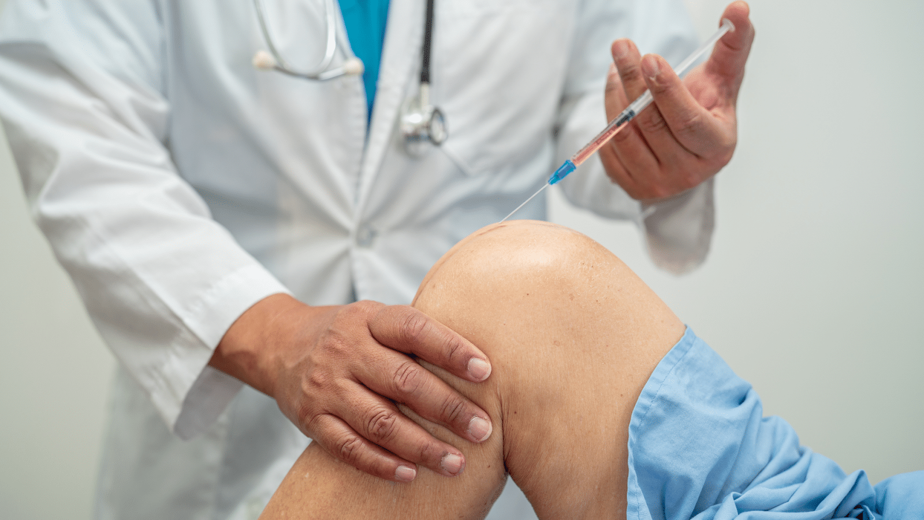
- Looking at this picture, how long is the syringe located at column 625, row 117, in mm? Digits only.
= 165
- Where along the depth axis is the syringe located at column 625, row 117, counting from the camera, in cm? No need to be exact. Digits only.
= 41
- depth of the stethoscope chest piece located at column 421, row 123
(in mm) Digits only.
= 487
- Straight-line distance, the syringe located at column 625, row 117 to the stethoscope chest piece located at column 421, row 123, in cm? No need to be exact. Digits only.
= 14
